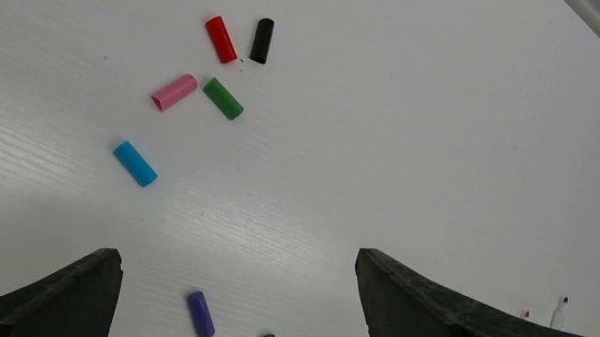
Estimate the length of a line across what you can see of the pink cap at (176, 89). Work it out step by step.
Actual size ≈ 3.2 cm
Edges: (155, 104), (194, 78)
Size in pixels = √((194 - 155)² + (104 - 78)²) = 47 px
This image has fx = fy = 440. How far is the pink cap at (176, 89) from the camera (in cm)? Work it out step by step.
Distance from the camera = focal length × actual size / size in pixels = 440 × 3.2 / 47 = 30.0 cm
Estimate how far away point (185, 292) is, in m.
0.299
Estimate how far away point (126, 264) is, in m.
0.281
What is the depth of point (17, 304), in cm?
9.4
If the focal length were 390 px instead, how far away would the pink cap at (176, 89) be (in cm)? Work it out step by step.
Distance from the camera = focal length × actual size / size in pixels = 390 × 3.2 / 47 = 26.6 cm
